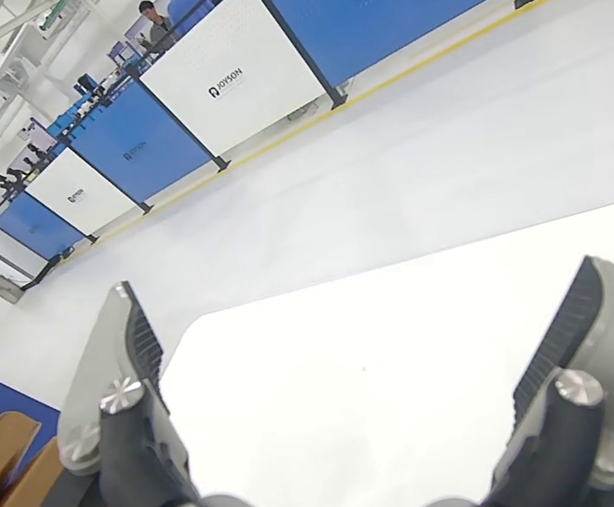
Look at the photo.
<question>Estimate the camera's range to the spot at [162, 204].</question>
<answer>About 4.86 m.</answer>
<question>Depth comparison between the spot at [412, 3] and the spot at [115, 472]: which is farther?</question>
<answer>The spot at [412, 3].</answer>
<question>Please estimate how far the spot at [162, 204] lies from the spot at [276, 247].</question>
<answer>About 2.88 m.</answer>
<question>Quick one: depth of the spot at [173, 74]?</question>
<answer>About 3.58 m.</answer>
<question>Guess how far the spot at [11, 440] is from the lens.</question>
<answer>About 0.24 m.</answer>
<question>How much distance separates the camera from the spot at [276, 247]?</question>
<answer>About 2.44 m.</answer>
<question>Looking at this photo, what's the depth of the spot at [132, 422]?</question>
<answer>About 0.08 m.</answer>
<question>Let me check the distance from the spot at [11, 440] to the spot at [132, 422].</question>
<answer>About 0.23 m.</answer>
